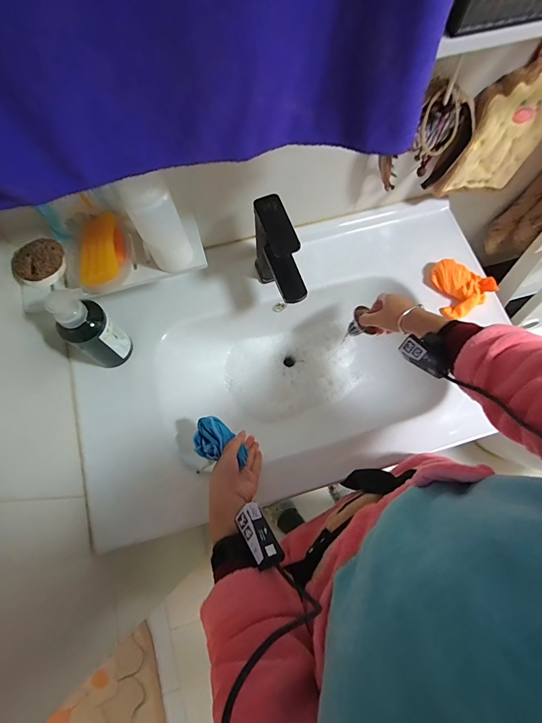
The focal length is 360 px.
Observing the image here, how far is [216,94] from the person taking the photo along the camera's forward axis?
311mm

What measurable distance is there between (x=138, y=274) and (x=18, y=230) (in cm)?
19.6

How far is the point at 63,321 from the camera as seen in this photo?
0.51 m

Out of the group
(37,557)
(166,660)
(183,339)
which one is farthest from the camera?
(166,660)

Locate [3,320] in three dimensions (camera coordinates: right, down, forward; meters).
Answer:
(-0.426, -0.065, 0.578)

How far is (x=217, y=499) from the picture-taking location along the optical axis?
1.612ft

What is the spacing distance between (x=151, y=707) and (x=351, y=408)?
109.0 centimetres

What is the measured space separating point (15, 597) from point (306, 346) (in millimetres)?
611

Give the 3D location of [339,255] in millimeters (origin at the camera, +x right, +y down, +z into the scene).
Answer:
(147, -226, 778)

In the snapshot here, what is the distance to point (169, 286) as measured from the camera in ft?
2.29

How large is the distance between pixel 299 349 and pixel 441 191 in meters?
0.41

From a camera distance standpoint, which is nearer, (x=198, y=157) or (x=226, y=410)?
(x=198, y=157)

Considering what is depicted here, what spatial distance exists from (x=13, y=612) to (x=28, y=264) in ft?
1.43

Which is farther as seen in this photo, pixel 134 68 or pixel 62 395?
pixel 62 395

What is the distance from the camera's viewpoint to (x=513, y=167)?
0.64 m

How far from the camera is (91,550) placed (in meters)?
0.54

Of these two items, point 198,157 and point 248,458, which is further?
point 248,458

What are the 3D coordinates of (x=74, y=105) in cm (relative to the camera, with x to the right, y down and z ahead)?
(-16.3, -21.3, 30.2)

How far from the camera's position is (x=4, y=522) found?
1.369 feet

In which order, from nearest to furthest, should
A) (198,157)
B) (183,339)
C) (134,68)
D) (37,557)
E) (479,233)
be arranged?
(134,68), (198,157), (37,557), (183,339), (479,233)

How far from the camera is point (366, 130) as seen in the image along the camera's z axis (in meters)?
0.35

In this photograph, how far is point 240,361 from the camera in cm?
77.7

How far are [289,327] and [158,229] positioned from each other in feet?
1.27
